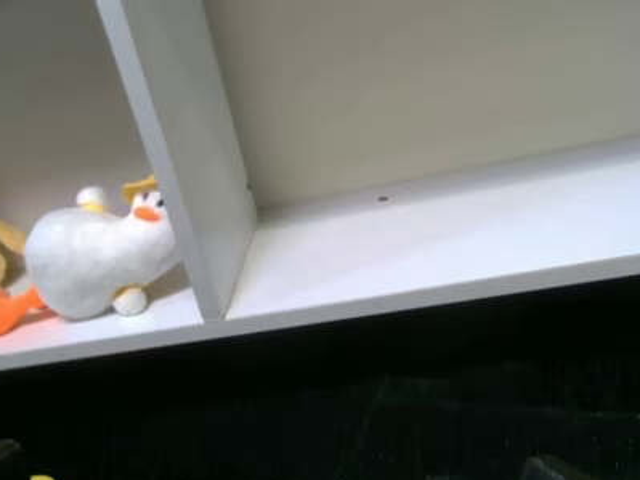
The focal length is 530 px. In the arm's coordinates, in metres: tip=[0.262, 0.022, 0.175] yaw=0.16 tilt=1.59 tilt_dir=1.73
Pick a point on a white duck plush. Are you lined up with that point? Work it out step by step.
White duck plush: pixel (98, 256)
Spot straight below the gripper: below the image
Error right in the image ≈ -0.134 m
Error up in the image ≈ 0.237 m
Image right, in the arm's axes = (cos(yaw), sin(yaw)) = (cos(0.16), sin(0.16)) = (0.987, 0.159)
Image up, in the arm's axes = (-sin(yaw), cos(yaw)) = (-0.159, 0.987)
Move = error right × image right + error up × image up = -0.134 × (0.987, 0.159) + 0.237 × (-0.159, 0.987) = (-0.170, 0.213) m
New position = tip + move = (0.262, 0.022) + (-0.170, 0.213) = (0.092, 0.235) m
Distance to move = √((-0.170)² + 0.213²) = 0.273 m
Lined up (within 0.02 m)? 0.273 ≥ 0.02, so no
